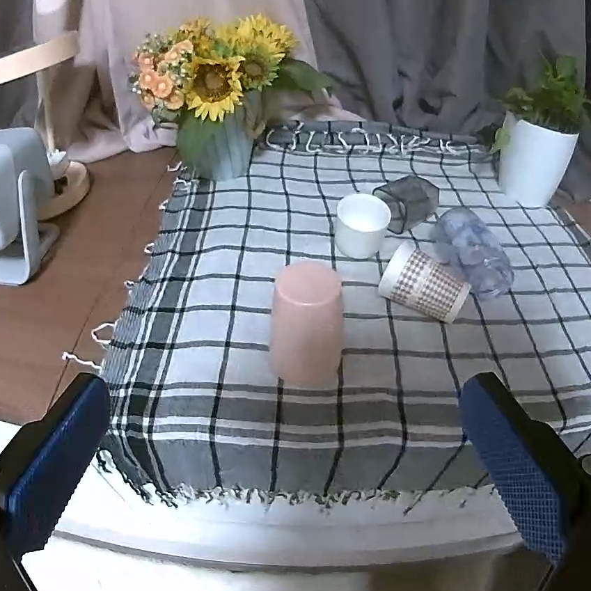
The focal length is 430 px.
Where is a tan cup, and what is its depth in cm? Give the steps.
Location: (308, 308)
Edges: (270, 320), (343, 326)
Apparent size = √((343 - 270)² + (326 - 320)²) = 73 px
True size ≈ 6.4 cm
Depth = focal length × true size / apparent size = 430 × 6.4 / 73 = 37.7 cm
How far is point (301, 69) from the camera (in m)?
0.683
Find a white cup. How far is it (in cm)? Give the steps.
Location: (361, 223)
Edges: (355, 258), (368, 194)
Apparent size = √((368 - 355)² + (258 - 194)²) = 65 px
True size ≈ 8.4 cm
Depth = focal length × true size / apparent size = 430 × 8.4 / 65 = 55.6 cm
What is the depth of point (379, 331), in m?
0.451
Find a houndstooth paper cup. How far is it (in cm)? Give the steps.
Location: (415, 280)
Edges: (387, 264), (462, 306)
Apparent size = √((462 - 387)² + (306 - 264)²) = 86 px
True size ≈ 9.3 cm
Depth = focal length × true size / apparent size = 430 × 9.3 / 86 = 46.5 cm
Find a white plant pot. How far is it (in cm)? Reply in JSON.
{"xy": [535, 157], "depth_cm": 60.6}
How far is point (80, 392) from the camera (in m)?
0.090
